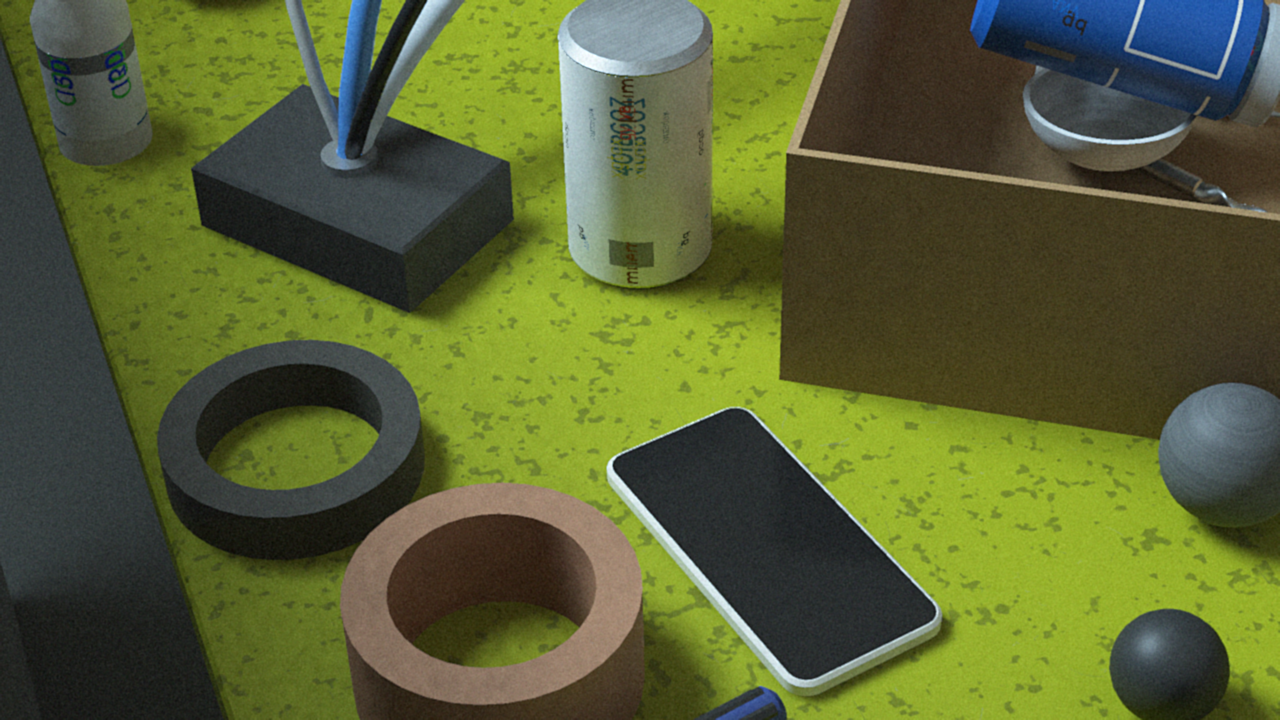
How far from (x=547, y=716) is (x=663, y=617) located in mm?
96

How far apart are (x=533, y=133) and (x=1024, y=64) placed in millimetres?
253

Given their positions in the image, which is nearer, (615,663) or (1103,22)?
(615,663)

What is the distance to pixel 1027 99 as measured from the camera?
105.0 cm

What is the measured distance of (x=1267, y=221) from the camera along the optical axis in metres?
0.85

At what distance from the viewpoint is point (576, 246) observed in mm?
1014

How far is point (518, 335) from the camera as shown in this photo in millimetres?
991

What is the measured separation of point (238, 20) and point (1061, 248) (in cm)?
50.7

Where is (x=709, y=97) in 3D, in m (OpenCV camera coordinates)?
(0.030, -0.113, 0.968)

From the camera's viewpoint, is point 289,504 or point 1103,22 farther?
point 1103,22

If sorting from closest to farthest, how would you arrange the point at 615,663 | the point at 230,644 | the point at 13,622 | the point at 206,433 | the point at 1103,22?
the point at 615,663 → the point at 230,644 → the point at 206,433 → the point at 1103,22 → the point at 13,622

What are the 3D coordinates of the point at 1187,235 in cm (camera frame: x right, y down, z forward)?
(21.1, -4.8, 86.4)

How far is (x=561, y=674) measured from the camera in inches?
30.67

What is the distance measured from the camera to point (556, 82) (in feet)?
3.74

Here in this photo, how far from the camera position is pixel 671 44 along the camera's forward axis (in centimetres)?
94.3

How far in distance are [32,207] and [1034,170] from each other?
1.26m

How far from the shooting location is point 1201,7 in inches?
39.11
